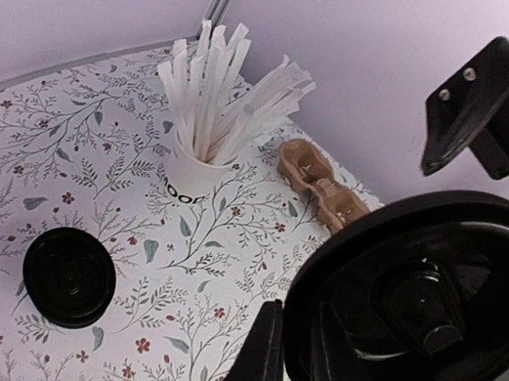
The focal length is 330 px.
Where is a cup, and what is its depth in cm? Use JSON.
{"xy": [191, 179], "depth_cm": 39.4}
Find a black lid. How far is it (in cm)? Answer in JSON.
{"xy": [69, 276], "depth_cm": 24.5}
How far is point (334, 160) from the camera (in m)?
0.735
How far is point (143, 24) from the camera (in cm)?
61.5
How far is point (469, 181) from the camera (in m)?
0.672
